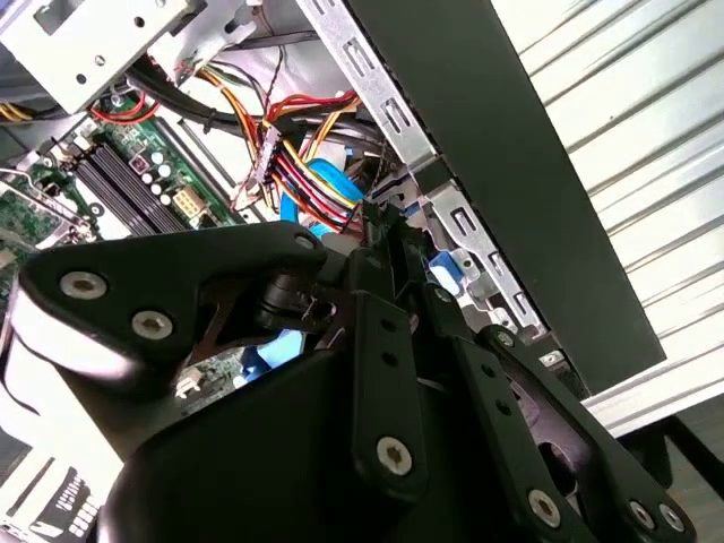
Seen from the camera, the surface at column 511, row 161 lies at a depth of 155 millimeters.
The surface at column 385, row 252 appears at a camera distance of 131 millimeters.
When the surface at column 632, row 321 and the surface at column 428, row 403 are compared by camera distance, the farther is the surface at column 632, row 321.
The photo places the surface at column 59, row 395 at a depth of 66 millimeters.
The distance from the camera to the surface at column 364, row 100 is 152 millimeters.
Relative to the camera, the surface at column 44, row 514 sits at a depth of 344 millimeters.
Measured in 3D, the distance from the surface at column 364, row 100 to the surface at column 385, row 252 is 57 millimeters.
